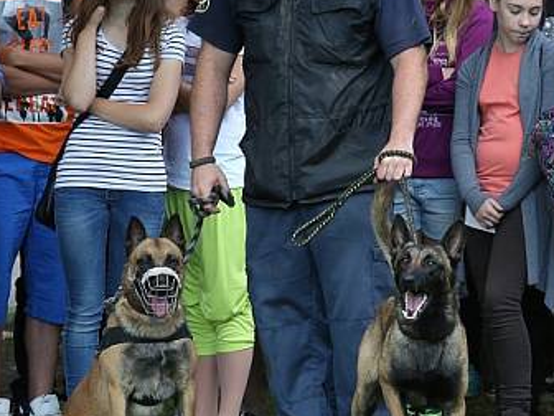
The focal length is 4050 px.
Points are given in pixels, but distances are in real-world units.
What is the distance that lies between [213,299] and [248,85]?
2.66m

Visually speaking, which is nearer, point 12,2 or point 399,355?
point 399,355

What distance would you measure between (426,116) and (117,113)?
4.97 ft

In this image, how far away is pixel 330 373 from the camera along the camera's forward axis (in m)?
15.6

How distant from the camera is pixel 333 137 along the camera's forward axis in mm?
13841

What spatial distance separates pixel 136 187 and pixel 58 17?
1.28 m

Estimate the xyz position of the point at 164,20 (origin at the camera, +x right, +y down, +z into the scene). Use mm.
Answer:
(-462, -765, 16560)

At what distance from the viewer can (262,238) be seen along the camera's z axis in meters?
14.2

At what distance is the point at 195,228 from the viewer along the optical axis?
1625cm

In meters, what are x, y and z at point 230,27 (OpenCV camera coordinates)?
(-0.17, -0.64, 14.33)

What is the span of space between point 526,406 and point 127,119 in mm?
2041

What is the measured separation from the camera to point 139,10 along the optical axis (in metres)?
16.4

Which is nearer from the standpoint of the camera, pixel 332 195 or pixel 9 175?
pixel 332 195

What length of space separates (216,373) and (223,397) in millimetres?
339

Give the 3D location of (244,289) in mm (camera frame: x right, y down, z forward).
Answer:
(-134, 341, 16912)

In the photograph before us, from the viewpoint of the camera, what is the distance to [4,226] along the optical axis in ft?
55.1

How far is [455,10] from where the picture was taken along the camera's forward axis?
17128 mm

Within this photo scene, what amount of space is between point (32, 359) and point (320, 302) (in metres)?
3.17

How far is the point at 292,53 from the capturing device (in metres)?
13.9

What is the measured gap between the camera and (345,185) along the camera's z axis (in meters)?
13.8

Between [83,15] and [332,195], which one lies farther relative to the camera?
[83,15]
